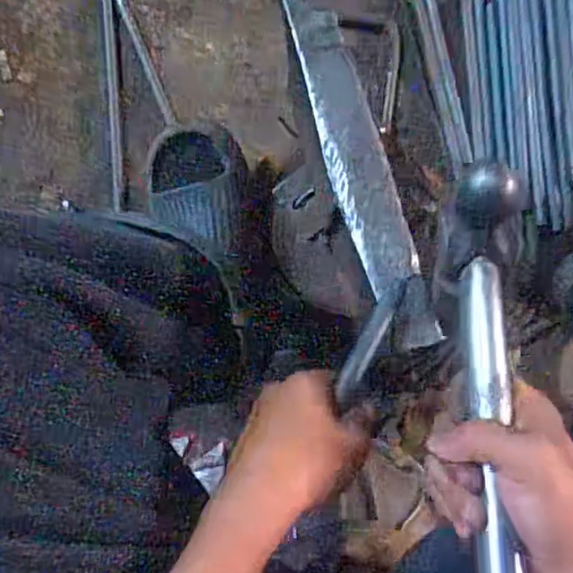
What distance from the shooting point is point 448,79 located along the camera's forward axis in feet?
2.664

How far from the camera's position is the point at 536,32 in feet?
2.623

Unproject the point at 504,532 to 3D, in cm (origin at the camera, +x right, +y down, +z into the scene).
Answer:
(11.5, 13.0, 29.8)

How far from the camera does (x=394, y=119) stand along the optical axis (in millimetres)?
819

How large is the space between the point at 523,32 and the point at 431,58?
124 millimetres

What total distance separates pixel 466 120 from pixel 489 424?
58.7 cm

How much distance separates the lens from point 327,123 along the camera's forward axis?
470mm

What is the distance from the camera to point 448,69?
2.674 feet

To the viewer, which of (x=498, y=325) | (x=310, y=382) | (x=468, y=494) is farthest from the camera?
(x=310, y=382)

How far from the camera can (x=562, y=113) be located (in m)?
0.779

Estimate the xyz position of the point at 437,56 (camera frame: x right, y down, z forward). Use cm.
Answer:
(20.2, -30.2, 81.5)

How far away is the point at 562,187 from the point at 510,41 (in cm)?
20.6

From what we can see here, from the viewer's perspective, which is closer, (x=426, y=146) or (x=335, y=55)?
(x=335, y=55)

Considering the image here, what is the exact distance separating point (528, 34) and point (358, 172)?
1.626 feet

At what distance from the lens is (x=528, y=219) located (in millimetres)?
788

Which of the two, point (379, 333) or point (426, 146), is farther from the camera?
point (426, 146)

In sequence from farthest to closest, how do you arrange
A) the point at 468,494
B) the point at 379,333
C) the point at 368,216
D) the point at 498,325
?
the point at 368,216, the point at 379,333, the point at 498,325, the point at 468,494

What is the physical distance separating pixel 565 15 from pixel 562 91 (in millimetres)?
98

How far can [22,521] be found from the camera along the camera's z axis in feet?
1.183

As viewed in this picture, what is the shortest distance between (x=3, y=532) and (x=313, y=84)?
14.70 inches

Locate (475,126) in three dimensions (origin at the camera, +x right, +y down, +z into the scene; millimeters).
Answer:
(253, -211, 805)

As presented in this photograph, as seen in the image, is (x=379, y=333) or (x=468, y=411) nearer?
(x=468, y=411)

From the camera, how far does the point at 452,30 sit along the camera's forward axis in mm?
819
